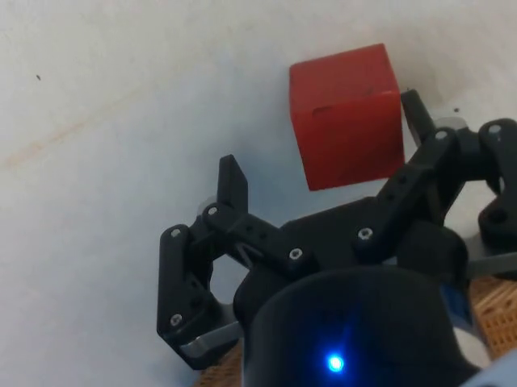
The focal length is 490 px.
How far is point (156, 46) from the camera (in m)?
0.26
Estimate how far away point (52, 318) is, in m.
0.42
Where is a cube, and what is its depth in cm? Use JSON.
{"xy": [348, 117], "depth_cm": 21.7}
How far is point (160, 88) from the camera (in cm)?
27.0
